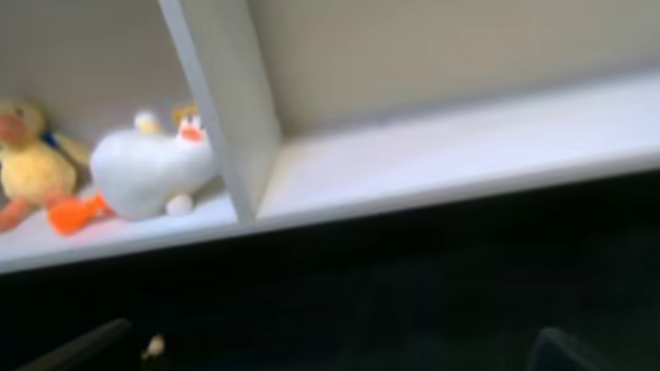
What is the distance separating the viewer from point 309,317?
33.5 cm

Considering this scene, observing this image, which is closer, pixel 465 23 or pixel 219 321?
pixel 219 321

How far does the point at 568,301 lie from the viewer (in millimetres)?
292

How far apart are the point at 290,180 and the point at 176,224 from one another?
0.332ft

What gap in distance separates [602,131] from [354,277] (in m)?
0.235

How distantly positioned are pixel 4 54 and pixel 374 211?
415 millimetres

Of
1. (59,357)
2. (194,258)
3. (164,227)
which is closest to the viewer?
(59,357)

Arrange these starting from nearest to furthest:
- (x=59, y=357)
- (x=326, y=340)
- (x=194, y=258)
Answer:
1. (x=59, y=357)
2. (x=326, y=340)
3. (x=194, y=258)

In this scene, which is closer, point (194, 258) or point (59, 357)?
point (59, 357)

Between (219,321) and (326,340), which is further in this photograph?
(219,321)

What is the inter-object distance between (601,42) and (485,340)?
0.349 m

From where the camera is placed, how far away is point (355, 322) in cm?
32.0

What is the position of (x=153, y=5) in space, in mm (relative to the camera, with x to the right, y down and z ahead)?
(-172, -175, 409)

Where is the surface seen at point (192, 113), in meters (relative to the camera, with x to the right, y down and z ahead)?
(-0.111, -0.058, 0.336)

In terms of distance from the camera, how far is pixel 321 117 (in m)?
0.477

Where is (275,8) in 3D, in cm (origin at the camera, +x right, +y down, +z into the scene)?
(-5.5, -17.9, 42.4)

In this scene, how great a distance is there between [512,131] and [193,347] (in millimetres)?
327

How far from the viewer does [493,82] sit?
1.494ft

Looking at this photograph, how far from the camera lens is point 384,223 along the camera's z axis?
0.435 meters

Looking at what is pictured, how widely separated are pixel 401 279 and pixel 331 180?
104 mm

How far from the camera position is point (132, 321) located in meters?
0.382

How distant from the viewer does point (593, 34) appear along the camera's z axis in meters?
0.430

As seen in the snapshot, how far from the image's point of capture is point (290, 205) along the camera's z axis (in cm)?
32.1
